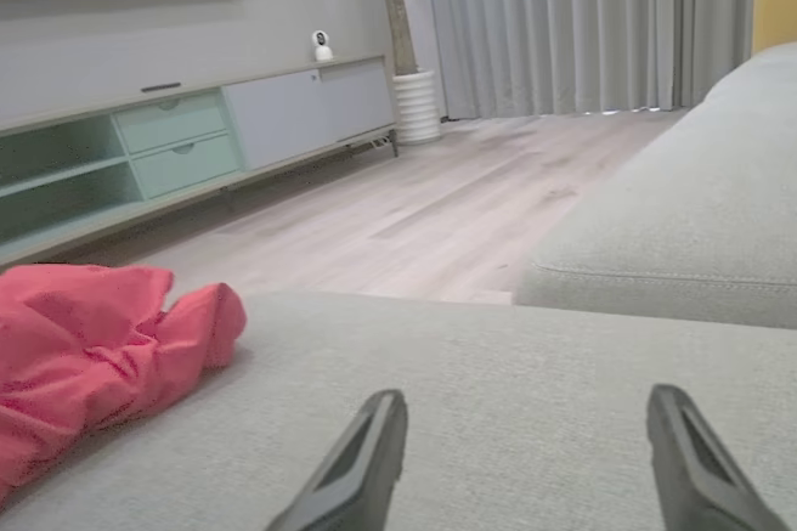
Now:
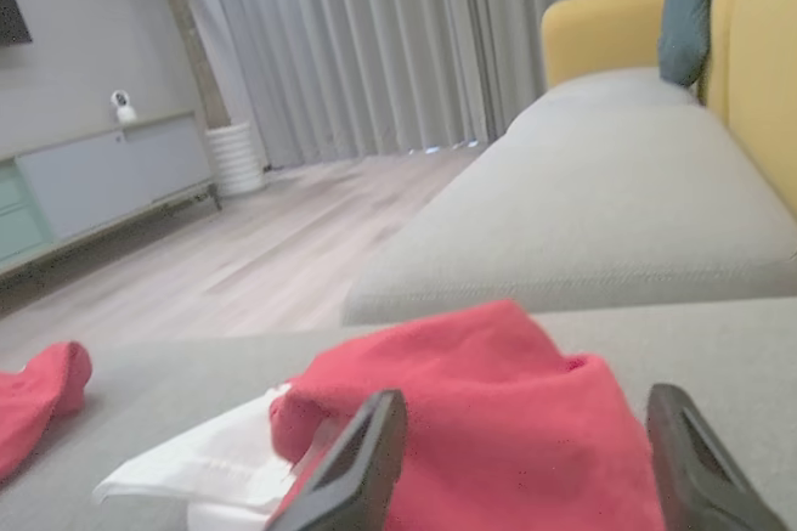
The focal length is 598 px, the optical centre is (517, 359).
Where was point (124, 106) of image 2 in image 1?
[323, 45]
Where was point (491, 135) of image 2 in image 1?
[677, 101]
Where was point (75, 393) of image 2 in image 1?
[224, 345]
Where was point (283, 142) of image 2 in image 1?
[463, 94]
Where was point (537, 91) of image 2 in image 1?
[737, 56]
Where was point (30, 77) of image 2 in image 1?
[244, 10]
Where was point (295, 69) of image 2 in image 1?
[484, 20]
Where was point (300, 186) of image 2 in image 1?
[474, 139]
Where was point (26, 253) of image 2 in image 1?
[221, 178]
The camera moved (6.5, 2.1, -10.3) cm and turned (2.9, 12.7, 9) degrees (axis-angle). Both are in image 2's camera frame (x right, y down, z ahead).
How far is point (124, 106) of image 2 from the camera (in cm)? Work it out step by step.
Same point in image 1: (323, 45)
Lens distortion: small
With the camera's turn undone = (323, 45) rotated by (-2.9, -12.7, -9) degrees = (119, 97)
Parallax in y = 97 - 106 = -9 px, too small to triangulate
Estimated depth ≈ 284.2 cm
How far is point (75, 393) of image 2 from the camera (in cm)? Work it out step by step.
Same point in image 1: (224, 345)
Lens distortion: small
With the camera's turn undone = (224, 345) rotated by (-2.9, -12.7, -9) degrees = (40, 440)
Parallax in y = 440 - 393 = 47 px
Pixels from centre = 440 - 359 = 81 px
Depth = (focal length * move down - pixels from centre * move ahead) / parallax = (598 * 2.1 - 81 * (-10.3)) / 47 = (1255.8 - (-834.3)) / 47 = 2090.1 / 47 = 44.5 cm
